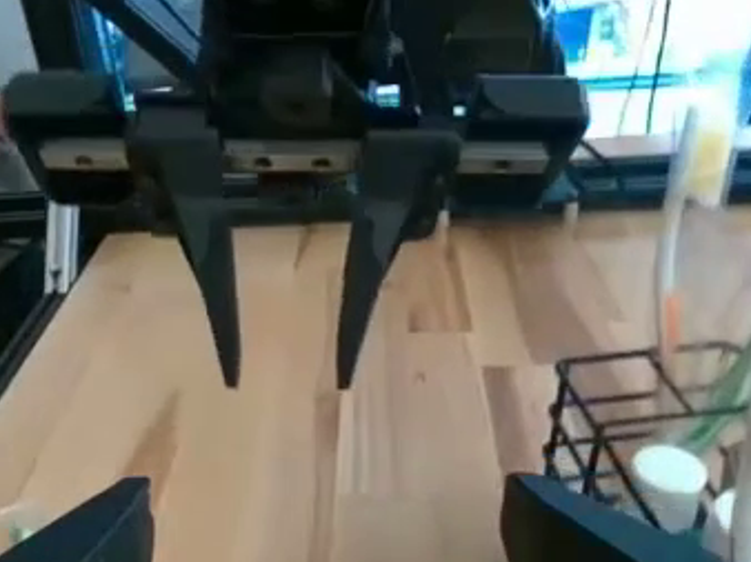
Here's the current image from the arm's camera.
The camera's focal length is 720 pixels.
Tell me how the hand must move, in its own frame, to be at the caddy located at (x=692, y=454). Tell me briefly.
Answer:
It's 0.129 meters right, 0.051 meters down and 0.117 meters forward.
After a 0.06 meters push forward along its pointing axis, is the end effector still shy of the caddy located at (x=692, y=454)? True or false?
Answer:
True.
